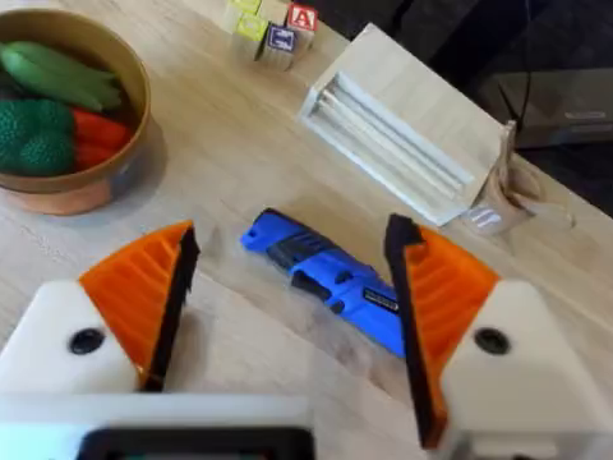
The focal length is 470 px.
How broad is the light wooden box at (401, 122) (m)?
Around 0.136 m, I'd say.
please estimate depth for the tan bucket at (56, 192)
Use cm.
Approximately 32.9 cm.
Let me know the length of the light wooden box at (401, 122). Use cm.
Around 20.0 cm, longest side.
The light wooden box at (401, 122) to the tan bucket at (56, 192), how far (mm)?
332 mm
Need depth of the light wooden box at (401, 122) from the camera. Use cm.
Estimated at 48.2 cm.
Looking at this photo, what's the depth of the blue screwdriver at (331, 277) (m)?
It's about 0.408 m away.
